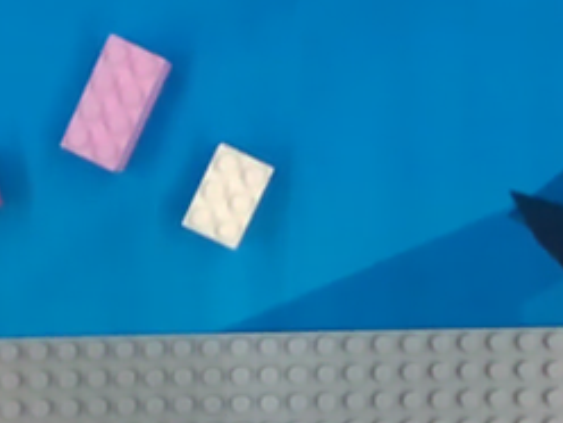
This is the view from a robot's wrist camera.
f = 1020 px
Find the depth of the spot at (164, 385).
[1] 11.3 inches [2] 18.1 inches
[1] 11.3 inches
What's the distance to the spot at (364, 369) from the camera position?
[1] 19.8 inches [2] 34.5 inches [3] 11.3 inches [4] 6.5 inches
[3] 11.3 inches
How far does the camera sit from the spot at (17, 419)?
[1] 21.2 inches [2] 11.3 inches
[2] 11.3 inches
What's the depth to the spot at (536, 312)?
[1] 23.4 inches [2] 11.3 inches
[2] 11.3 inches
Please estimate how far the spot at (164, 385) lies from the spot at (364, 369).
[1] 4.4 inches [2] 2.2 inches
[2] 2.2 inches
